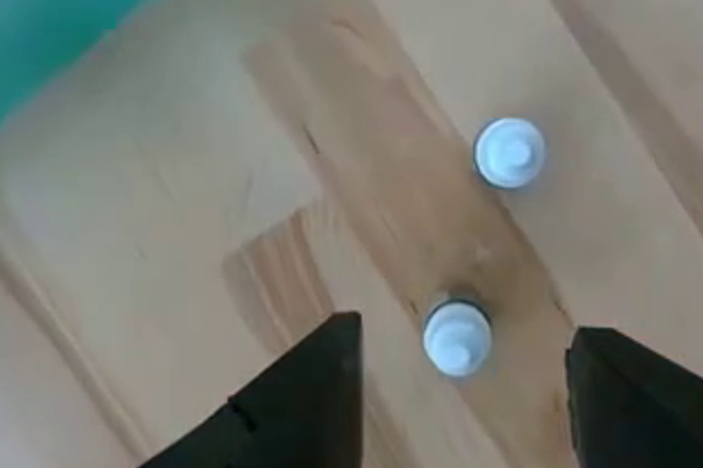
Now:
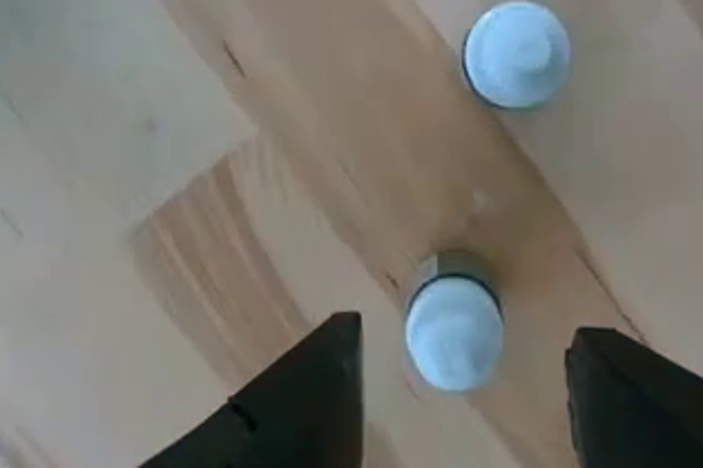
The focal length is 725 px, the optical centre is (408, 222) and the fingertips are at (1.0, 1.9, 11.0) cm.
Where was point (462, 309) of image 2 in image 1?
[465, 321]
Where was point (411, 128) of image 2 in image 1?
[434, 198]
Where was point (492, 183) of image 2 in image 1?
[490, 241]
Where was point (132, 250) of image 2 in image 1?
[225, 273]
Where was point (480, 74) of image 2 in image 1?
[485, 164]
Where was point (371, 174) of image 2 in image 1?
[403, 228]
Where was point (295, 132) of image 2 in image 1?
[351, 195]
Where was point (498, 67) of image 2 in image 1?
[497, 160]
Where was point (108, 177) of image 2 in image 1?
[213, 218]
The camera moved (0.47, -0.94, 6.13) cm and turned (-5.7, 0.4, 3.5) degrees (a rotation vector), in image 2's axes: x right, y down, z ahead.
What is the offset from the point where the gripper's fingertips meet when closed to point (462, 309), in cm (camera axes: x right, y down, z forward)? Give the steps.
In image 1: (465, 321)
Lens distortion: small
Without the rotation = (465, 321) rotated by (5.7, -0.4, -3.5) degrees = (463, 245)
Shift in y = 245 − 309 = -64 px
Pixels from centre = 245 − 222 = 23 px
Depth = (focal length × move down − pixels from centre × move ahead) / shift = (725 × (-0.94) − 23 × 6.13) / (-64) = (-681.5 − 140.99) / (-64) = -822.49 / (-64) = 12.9 cm
Right of the camera = (x − centre x) × depth / focal length = (462 − 408) × 12.9 / 725 = 1.0 cm
Down from the camera = (y − centre y) × depth / focal length = (309 − 222) × 12.9 / 725 = 1.5 cm
From the fingertips = (right, down, depth) − fingertips = (1.0, 1.5, 12.9) − (1.0, 1.9, 11.0) = (0.0, -0.4, 1.9) cm
Between the fingers? no
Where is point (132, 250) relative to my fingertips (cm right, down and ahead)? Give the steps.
In image 1: (225, 273)
Lens distortion: small
Without the rotation = (225, 273) rotated by (5.7, -0.4, -3.5) degrees = (221, 212)
Shift in x = 221 − 132 = 89 px
Pixels from centre = 221 − 408 = -187 px
Depth = (focal length × move right − pixels from centre × move ahead) / shift = (725 × 0.47 − (-187) × 6.13) / 89 = (340.75 − (-1146.31)) / 89 = 1487.06 / 89 = 16.7 cm
Right of the camera = (x − centre x) × depth / focal length = (132 − 408) × 16.7 / 725 = -6.4 cm
Down from the camera = (y − centre y) × depth / focal length = (250 − 222) × 16.7 / 725 = 0.6 cm
From the fingertips = (right, down, depth) − fingertips = (-6.4, 0.6, 16.7) − (1.0, 1.9, 11.0) = (-7.4, -1.3, 5.7) cm
Between the fingers? no
